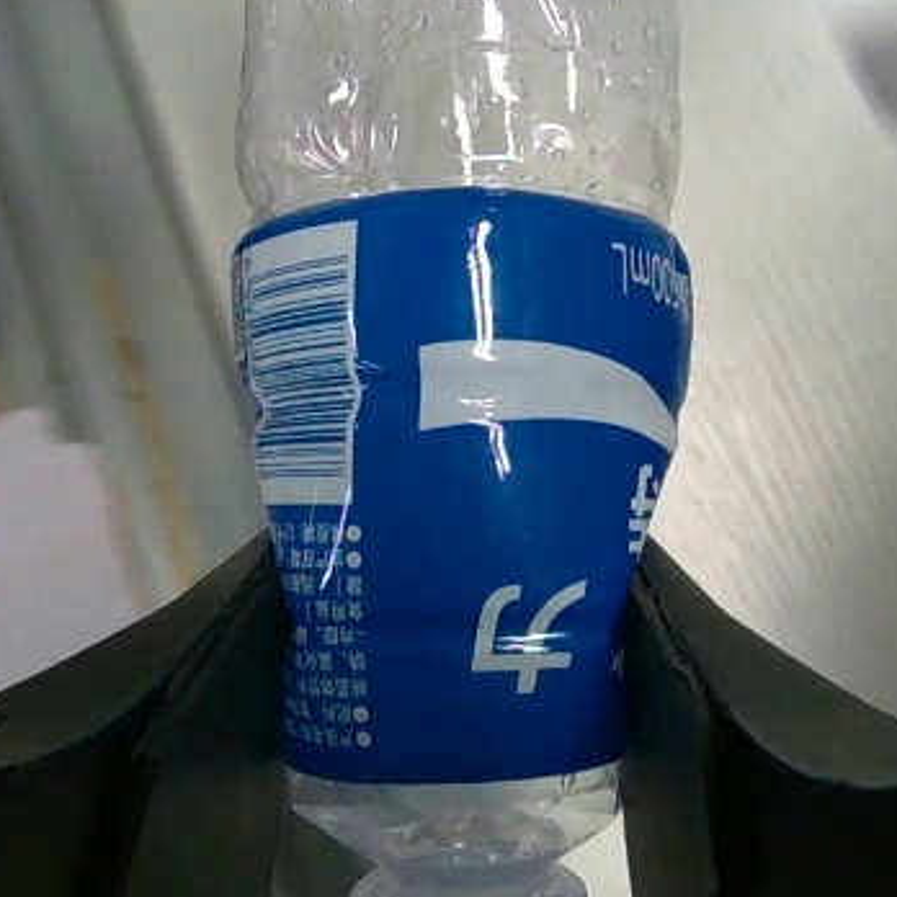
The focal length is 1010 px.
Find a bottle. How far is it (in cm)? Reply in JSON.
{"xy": [465, 279], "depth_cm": 11.0}
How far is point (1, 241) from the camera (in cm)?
25.8
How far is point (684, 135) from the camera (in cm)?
25.7
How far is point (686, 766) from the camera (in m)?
0.084
